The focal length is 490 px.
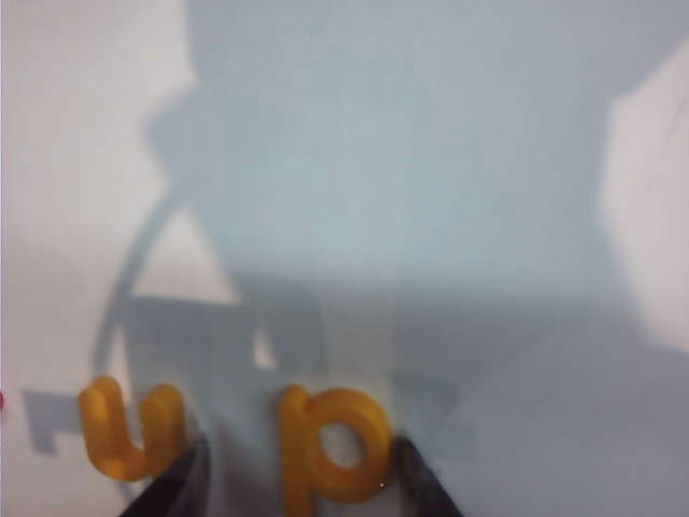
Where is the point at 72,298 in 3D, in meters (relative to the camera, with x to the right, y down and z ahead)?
(-0.056, 0.008, 0.100)

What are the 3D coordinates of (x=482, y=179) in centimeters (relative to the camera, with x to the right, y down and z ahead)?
(2.1, -1.3, 7.9)

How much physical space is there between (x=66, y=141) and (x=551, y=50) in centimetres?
8.3

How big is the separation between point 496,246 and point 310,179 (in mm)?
33

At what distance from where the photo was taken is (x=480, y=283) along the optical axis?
84mm

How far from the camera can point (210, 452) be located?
0.106m

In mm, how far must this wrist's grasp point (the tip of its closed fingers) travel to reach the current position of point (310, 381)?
13

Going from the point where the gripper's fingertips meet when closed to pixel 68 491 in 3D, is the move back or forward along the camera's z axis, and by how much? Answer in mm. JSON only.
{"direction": "forward", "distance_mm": 21}

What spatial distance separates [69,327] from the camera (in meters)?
0.102

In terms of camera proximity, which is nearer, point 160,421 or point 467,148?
point 467,148

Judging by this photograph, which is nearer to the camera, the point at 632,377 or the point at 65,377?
the point at 632,377

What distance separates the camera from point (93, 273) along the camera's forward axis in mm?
97

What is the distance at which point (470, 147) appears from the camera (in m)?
0.078

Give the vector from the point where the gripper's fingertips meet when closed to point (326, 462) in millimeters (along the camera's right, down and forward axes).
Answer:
(4, 5, 5)

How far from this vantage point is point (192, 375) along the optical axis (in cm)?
10.0

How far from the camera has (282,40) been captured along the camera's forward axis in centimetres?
7.8

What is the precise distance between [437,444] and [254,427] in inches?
1.47

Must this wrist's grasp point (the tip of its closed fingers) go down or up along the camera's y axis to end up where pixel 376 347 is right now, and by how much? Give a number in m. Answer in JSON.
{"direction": "up", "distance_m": 0.020}

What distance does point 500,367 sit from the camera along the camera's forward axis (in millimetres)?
89

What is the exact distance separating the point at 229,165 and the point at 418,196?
0.109 ft

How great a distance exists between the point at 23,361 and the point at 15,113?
53mm

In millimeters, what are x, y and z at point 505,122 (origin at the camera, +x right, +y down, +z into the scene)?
(24, -21, 76)

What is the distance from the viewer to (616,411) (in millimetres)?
87

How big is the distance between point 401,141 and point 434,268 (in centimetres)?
2.2

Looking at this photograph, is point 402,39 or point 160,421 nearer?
point 402,39
